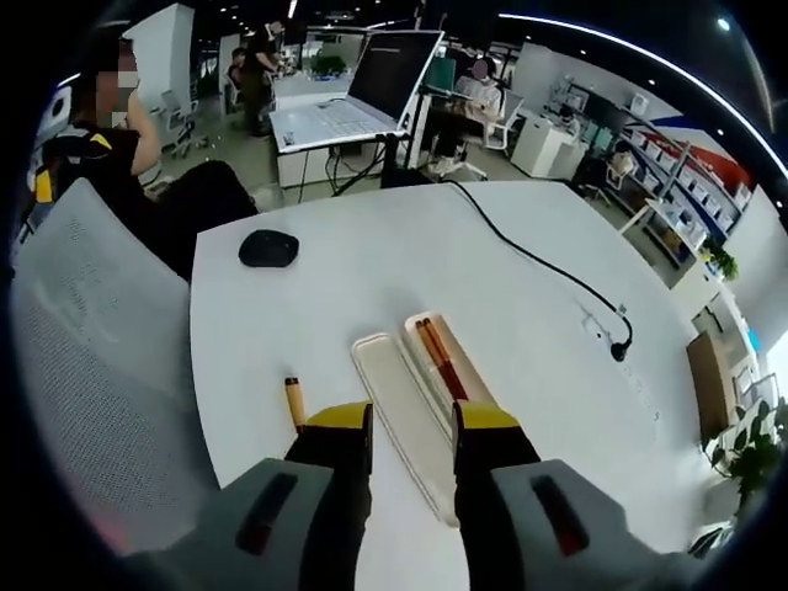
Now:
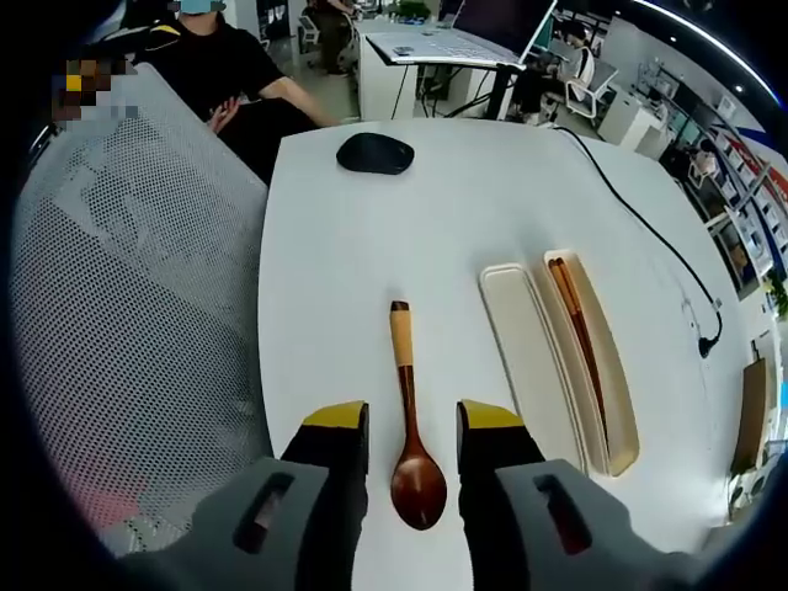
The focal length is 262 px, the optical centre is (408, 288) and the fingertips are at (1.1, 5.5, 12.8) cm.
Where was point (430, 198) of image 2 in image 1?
[312, 285]
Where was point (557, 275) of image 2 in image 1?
[423, 334]
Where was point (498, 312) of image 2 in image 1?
[369, 375]
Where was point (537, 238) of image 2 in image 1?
[405, 304]
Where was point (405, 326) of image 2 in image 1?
[297, 396]
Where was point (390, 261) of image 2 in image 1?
[282, 345]
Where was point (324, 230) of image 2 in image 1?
[232, 323]
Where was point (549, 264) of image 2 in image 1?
[416, 326]
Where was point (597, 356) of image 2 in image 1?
[472, 398]
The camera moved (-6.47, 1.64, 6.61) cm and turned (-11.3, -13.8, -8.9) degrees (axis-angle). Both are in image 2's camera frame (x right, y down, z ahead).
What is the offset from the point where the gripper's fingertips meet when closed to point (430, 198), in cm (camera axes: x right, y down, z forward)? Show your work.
Match in image 1: (312, 285)
Lens distortion: too large to triangulate
Depth ~ 28.8 cm
Right of the camera ~ 2.6 cm
Down from the camera ~ -10.3 cm
Offset = (right, down, depth) - fingertips = (2.6, -10.3, 28.8) - (1.1, 5.5, 12.8) = (1.5, -15.8, 16.0) cm
Would the fingertips close on that exact spot? no
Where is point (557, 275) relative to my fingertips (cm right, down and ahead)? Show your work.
Match in image 1: (423, 334)
Lens distortion: too large to triangulate
Depth ~ 23.8 cm
Right of the camera ~ 15.3 cm
Down from the camera ~ -1.3 cm
Offset = (right, down, depth) - fingertips = (15.3, -1.3, 23.8) - (1.1, 5.5, 12.8) = (14.2, -6.8, 11.0) cm
Would the fingertips close on that exact spot? no
